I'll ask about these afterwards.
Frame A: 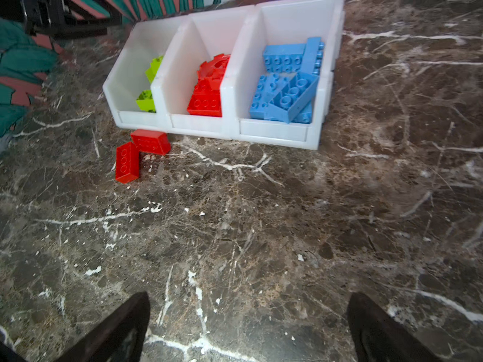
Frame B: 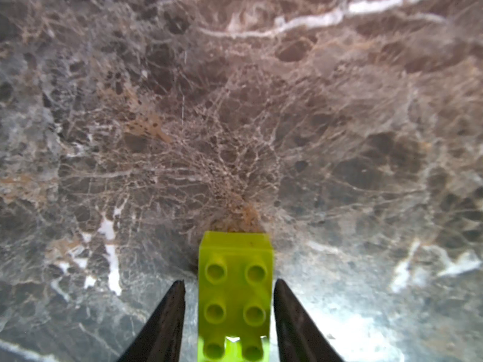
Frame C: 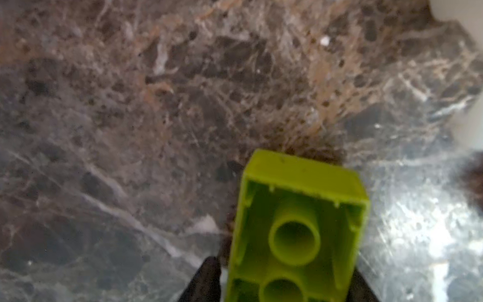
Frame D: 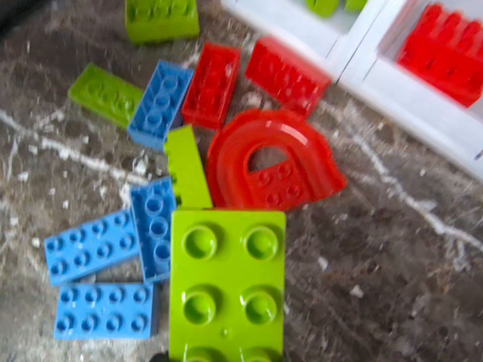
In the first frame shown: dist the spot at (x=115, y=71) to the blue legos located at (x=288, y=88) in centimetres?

The spot at (x=115, y=71) and the blue legos located at (x=288, y=88) are 30.7 cm apart.

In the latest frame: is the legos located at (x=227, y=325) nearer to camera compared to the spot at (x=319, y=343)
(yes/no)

Yes.

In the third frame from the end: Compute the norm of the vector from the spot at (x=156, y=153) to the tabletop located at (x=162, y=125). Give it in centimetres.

A straight line from the spot at (x=156, y=153) to the tabletop located at (x=162, y=125) would be 1.3 cm long.

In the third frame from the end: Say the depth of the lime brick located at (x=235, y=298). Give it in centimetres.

From the look of it, the lime brick located at (x=235, y=298) is 8.3 cm from the camera.

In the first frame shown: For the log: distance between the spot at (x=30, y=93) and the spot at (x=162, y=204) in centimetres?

Between the spot at (x=30, y=93) and the spot at (x=162, y=204), the distance is 65.9 cm.

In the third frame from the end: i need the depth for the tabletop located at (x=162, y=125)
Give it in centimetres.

The estimated depth of the tabletop located at (x=162, y=125) from the camera is 9.8 cm.

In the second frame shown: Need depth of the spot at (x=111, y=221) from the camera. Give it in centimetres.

The spot at (x=111, y=221) is at a depth of 10.2 cm.

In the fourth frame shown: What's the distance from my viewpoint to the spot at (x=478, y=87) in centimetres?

Relative to the camera, the spot at (x=478, y=87) sits at a depth of 25.6 cm.

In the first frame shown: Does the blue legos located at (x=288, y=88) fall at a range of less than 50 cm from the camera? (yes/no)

Yes.

